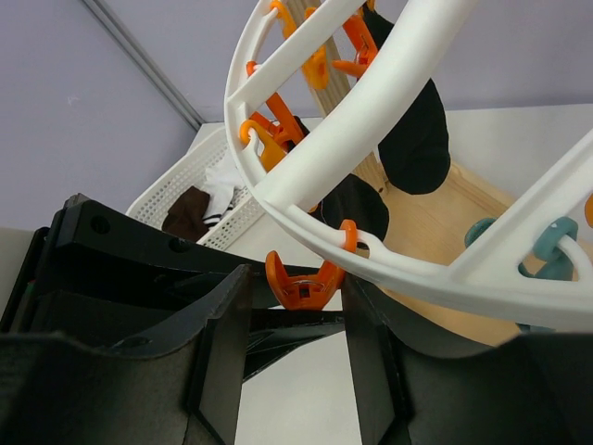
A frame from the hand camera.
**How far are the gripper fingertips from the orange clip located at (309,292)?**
1.7 centimetres.

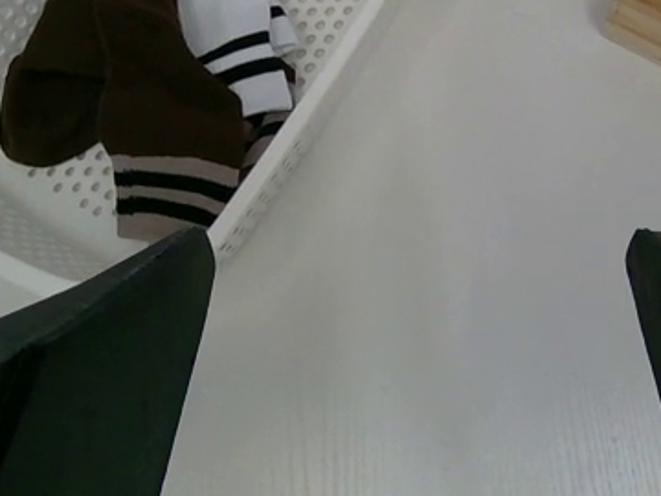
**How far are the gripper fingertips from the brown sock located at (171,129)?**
28.6 centimetres.

